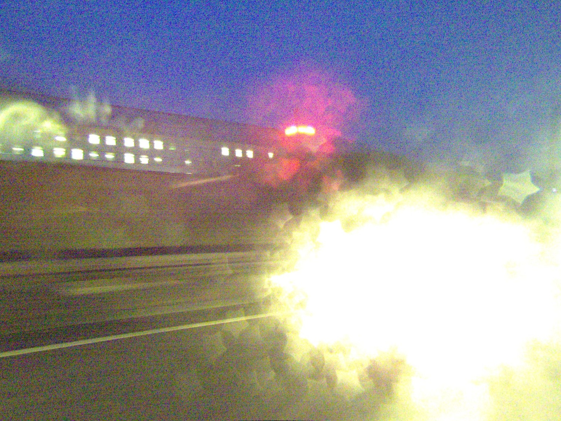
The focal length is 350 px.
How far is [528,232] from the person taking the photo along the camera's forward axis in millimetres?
4417

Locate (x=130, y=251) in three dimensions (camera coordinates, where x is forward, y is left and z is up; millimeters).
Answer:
(6230, 2717, -708)

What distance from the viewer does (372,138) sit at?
8.99 meters

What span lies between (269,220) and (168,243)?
2.25 metres

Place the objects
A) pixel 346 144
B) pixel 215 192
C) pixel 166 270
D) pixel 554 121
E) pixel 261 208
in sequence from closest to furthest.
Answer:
pixel 166 270
pixel 215 192
pixel 261 208
pixel 346 144
pixel 554 121

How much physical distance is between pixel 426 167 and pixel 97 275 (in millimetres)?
9229

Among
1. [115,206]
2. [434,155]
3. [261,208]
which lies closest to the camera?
[115,206]

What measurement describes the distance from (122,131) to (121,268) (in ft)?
261

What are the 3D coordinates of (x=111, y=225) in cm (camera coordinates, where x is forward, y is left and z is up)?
(610, 301, -25)

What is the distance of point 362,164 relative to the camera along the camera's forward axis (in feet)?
30.3

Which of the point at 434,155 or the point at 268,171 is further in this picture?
the point at 434,155

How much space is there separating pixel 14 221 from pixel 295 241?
5322 mm

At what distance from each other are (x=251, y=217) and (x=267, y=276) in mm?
1279

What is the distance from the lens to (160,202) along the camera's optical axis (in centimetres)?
651

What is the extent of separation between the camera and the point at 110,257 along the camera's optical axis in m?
6.04

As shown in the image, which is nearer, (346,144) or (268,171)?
(268,171)

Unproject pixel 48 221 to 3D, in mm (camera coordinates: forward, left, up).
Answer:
(5598, 3789, -169)

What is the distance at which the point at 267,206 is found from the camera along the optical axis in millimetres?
7697

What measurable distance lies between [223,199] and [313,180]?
7.58 feet

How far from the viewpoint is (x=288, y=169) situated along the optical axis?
7931 millimetres

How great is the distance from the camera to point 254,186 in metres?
7.49

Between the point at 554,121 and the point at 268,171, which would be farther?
the point at 554,121

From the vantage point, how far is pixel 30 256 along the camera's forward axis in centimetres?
546
